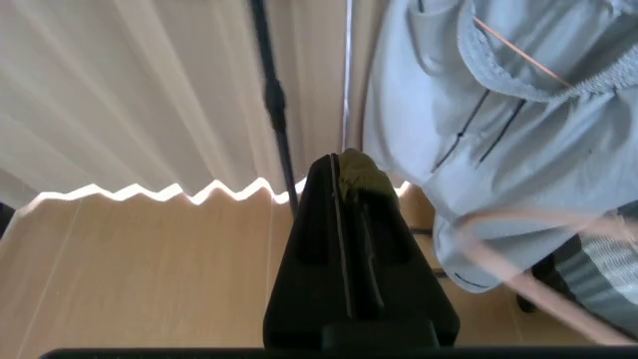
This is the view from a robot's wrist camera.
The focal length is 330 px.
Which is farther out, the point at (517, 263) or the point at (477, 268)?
The point at (477, 268) is further.
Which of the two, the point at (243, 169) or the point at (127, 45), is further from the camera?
the point at (243, 169)
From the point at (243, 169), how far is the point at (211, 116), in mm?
About 286mm apart.
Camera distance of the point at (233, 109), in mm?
The depth is 827mm.
